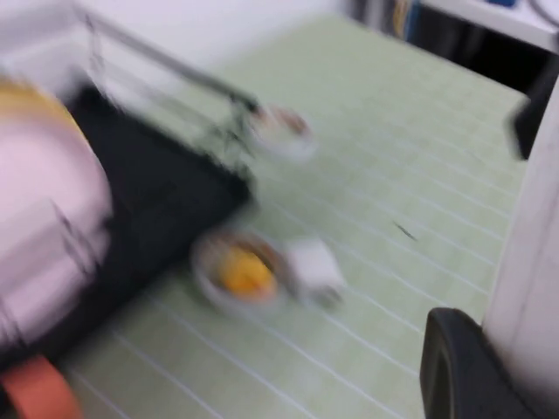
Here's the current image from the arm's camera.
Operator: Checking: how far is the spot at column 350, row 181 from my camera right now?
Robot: 762 millimetres
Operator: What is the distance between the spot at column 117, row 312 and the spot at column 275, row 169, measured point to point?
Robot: 336 millimetres
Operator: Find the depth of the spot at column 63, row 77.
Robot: 660 millimetres
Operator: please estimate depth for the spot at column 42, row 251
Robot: 464 millimetres
